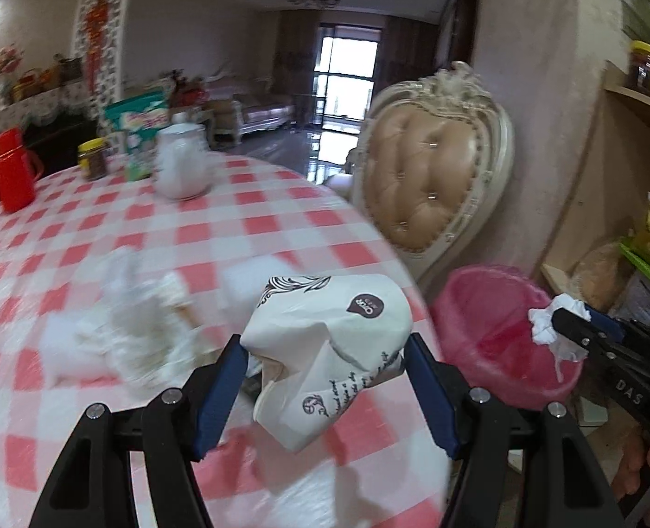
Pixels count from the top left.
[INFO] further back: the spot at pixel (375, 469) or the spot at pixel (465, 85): the spot at pixel (465, 85)
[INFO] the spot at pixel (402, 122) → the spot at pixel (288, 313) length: 738 mm
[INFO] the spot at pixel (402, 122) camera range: 686 mm
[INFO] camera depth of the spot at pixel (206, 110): 3186 mm
